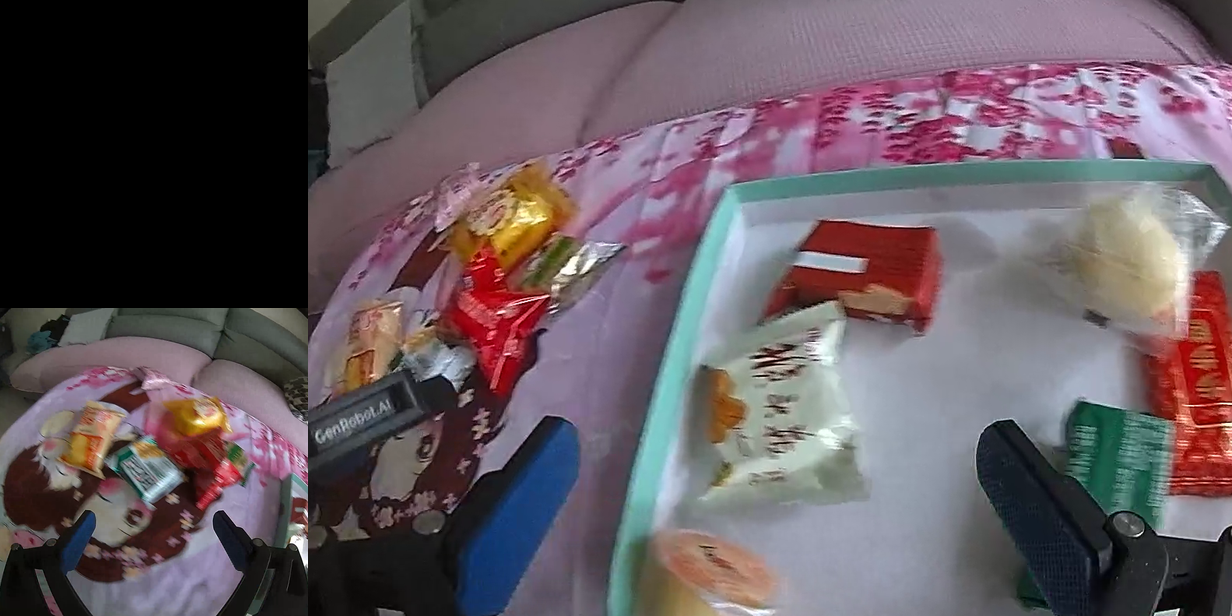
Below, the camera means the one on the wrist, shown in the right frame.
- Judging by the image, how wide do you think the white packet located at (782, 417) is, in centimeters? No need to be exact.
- Probably around 6 centimeters.
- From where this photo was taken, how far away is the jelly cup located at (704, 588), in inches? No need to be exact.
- Estimated at 5 inches.
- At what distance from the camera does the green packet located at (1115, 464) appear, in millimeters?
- It's roughly 121 millimeters from the lens.
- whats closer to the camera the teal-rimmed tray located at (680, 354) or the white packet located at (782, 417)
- That's the white packet.
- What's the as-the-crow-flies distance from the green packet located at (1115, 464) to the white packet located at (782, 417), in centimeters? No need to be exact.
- They're about 12 centimeters apart.
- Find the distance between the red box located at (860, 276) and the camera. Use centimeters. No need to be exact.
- Approximately 20 centimeters.
